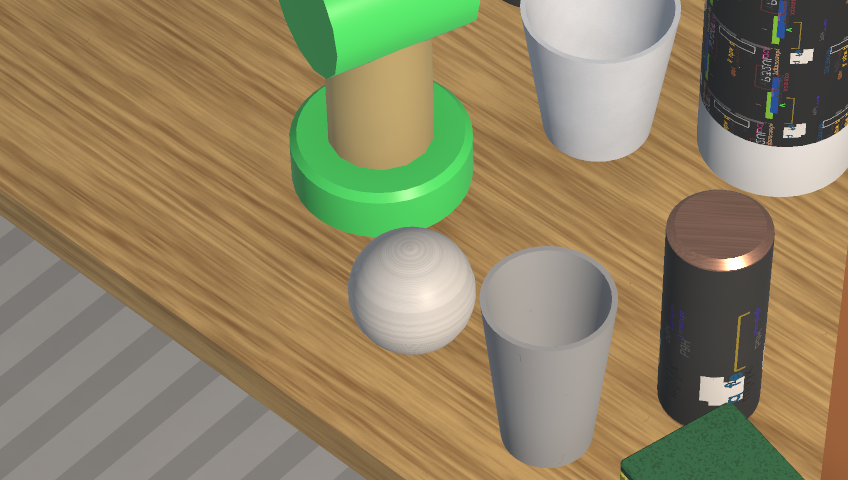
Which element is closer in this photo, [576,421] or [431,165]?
[576,421]

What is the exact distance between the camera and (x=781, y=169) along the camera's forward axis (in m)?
1.81

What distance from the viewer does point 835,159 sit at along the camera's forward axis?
1820mm

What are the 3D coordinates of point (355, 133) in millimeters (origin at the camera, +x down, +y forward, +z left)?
(-57, 1781, 36)

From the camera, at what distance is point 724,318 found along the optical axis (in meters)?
1.65

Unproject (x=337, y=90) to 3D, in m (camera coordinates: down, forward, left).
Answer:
(-0.079, 1.765, 0.046)

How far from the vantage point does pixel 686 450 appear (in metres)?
1.67

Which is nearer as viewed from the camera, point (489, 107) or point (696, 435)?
point (696, 435)

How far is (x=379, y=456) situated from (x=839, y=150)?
31.2cm

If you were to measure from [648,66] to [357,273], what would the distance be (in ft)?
0.65

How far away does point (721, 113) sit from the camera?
1.80 m

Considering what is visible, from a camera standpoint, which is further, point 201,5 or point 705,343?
point 201,5

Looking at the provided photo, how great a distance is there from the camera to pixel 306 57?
1.75 m

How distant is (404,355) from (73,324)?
102.9cm

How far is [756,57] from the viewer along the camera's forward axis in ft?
5.75

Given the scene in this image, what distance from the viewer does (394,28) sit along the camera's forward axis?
1.71 m

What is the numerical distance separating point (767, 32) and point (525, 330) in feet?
0.66
